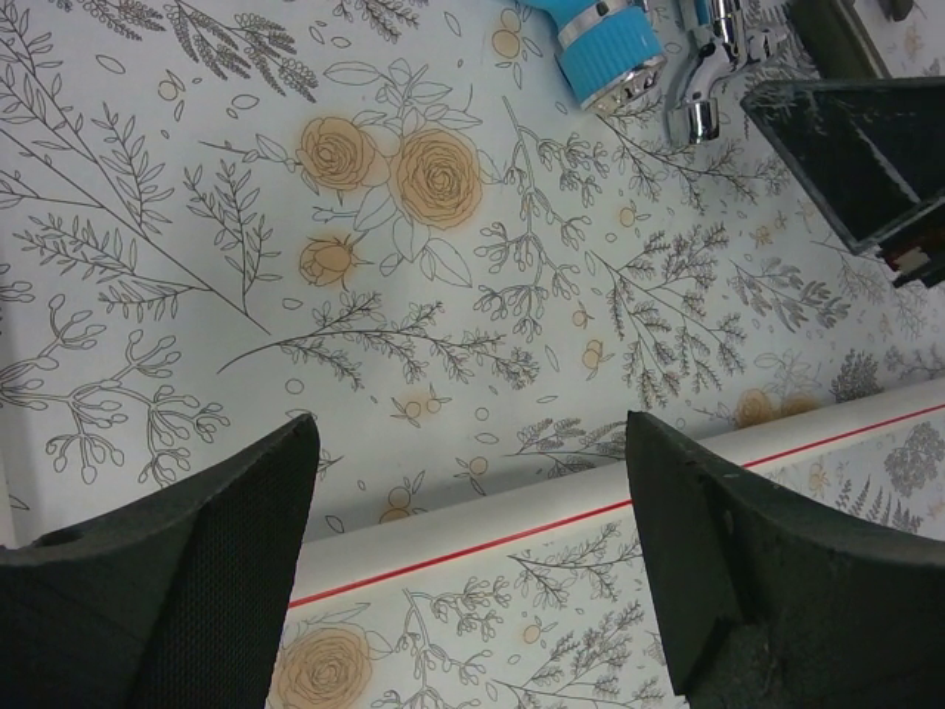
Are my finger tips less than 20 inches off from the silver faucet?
yes
